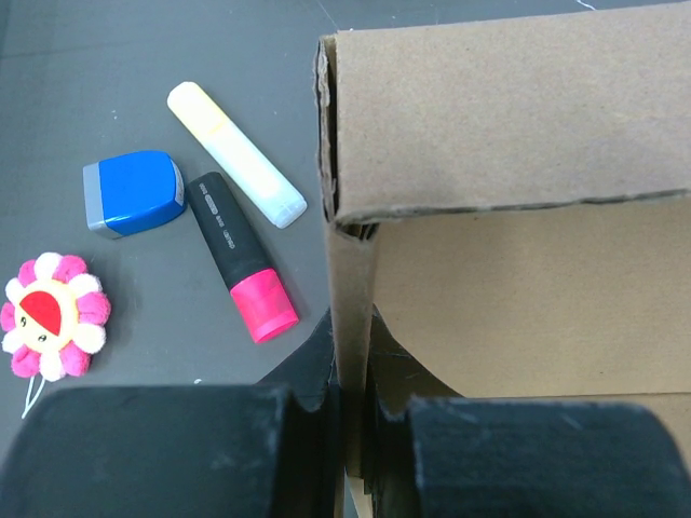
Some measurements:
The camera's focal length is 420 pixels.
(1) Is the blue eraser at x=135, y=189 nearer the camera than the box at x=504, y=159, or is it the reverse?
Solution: the box
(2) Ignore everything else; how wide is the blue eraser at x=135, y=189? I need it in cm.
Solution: 5.5 cm
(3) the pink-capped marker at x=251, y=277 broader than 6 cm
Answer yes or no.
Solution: no
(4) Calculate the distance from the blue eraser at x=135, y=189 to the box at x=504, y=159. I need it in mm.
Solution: 230 mm
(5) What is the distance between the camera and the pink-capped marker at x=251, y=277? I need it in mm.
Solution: 225 mm
